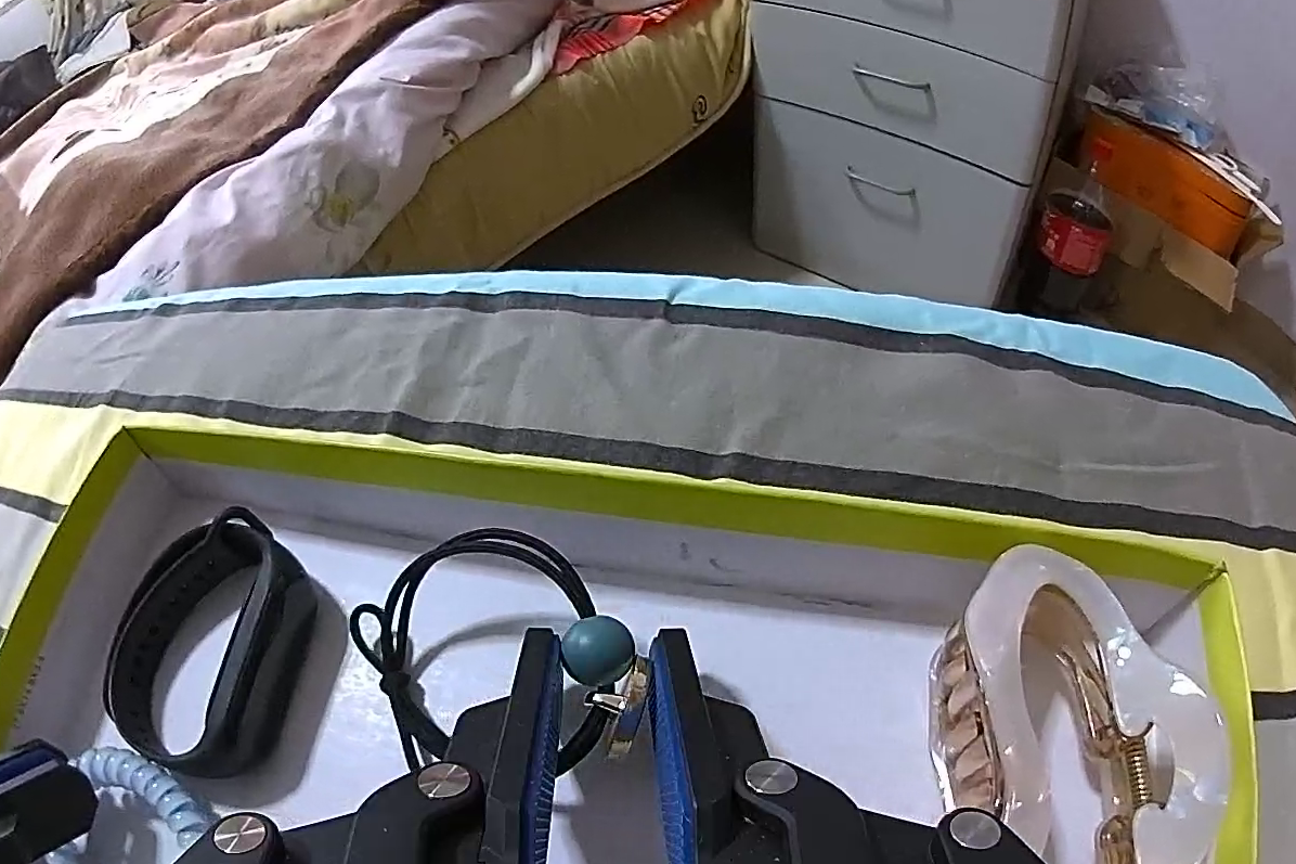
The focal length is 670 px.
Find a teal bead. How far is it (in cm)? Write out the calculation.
Location: (600, 644)
Opposite edges: (582, 618), (613, 682)
Apparent span = sqrt((613 - 582)^2 + (682 - 618)^2) = 71 px
Real span: about 1.3 cm
Depth = focal length * real span / apparent span = 670 * 1.3 / 71 = 12.3 cm
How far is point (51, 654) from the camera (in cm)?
13.0
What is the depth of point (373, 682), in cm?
13.6
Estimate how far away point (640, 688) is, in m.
0.11
